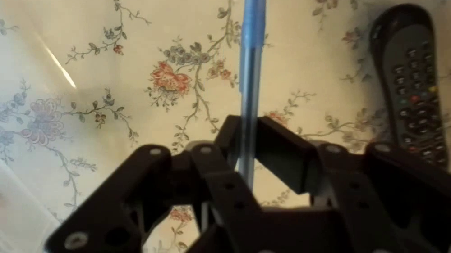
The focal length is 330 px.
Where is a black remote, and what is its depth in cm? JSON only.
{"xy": [413, 87], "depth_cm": 29.3}
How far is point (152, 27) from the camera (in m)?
0.283
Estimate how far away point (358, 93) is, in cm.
32.1
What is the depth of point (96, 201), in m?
0.097
